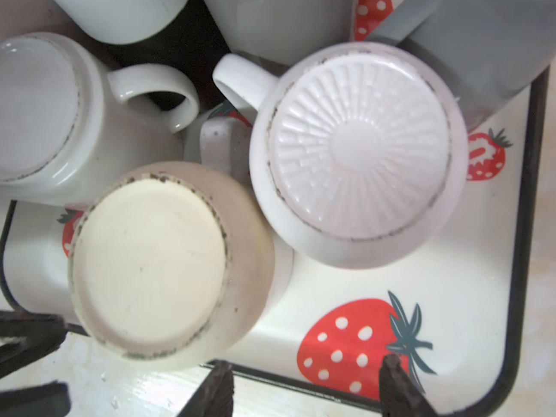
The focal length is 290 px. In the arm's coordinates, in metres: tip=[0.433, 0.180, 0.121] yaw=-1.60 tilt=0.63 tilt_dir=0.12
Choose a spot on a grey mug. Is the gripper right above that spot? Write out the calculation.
Grey mug: at (496, 31)
Spot straight below the gripper: (317, 314)
Offset right in the image ≈ 0.077 m
Offset up in the image ≈ 0.117 m
Image right, in the arm's axes = (cos(yaw), sin(yaw)) = (cos(-1.60), sin(-1.60)) = (-0.029, -1.000)
Image up, in the arm's axes = (-sin(yaw), cos(yaw)) = (1.000, -0.029)
Move = offset right · image right + offset up · image up = 0.077 · (-0.029, -1.000) + 0.117 · (1.000, -0.029) = (0.115, -0.080) m
New position = tip + move = (0.433, 0.180) + (0.115, -0.080) = (0.548, 0.100) m
Distance to move = √(0.115² + (-0.080)²) = 0.140 m
Lined up (within 0.02 m)? 0.140 ≥ 0.02, so no
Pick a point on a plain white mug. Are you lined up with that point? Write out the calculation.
Plain white mug: at (24, 107)
Spot straight below the gripper: (317, 314)
Offset right in the image ≈ -0.138 m
Offset up in the image ≈ 0.103 m
Image right, in the arm's axes = (cos(yaw), sin(yaw)) = (cos(-1.60), sin(-1.60)) = (-0.029, -1.000)
Image up, in the arm's axes = (-sin(yaw), cos(yaw)) = (1.000, -0.029)
Move = offset right · image right + offset up · image up = -0.138 · (-0.029, -1.000) + 0.103 · (1.000, -0.029) = (0.107, 0.135) m
New position = tip + move = (0.433, 0.180) + (0.107, 0.135) = (0.540, 0.315) m
Distance to move = √(0.107² + 0.135²) = 0.172 m
Lined up (within 0.02 m)? 0.172 ≥ 0.02, so no
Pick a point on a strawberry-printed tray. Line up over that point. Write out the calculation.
Strawberry-printed tray: at (484, 313)
Spot straight below the gripper: (317, 314)
Offset right in the image ≈ 0.107 m
Offset up in the image ≈ 0.002 m
Image right, in the arm's axes = (cos(yaw), sin(yaw)) = (cos(-1.60), sin(-1.60)) = (-0.029, -1.000)
Image up, in the arm's axes = (-sin(yaw), cos(yaw)) = (1.000, -0.029)
Move = offset right · image right + offset up · image up = 0.107 · (-0.029, -1.000) + 0.002 · (1.000, -0.029) = (-0.001, -0.107) m
New position = tip + move = (0.433, 0.180) + (-0.001, -0.107) = (0.432, 0.073) m
Distance to move = √((-0.001)² + (-0.107)²) = 0.107 m
Already lined up (within 0.02 m)? 0.107 ≥ 0.02, so no
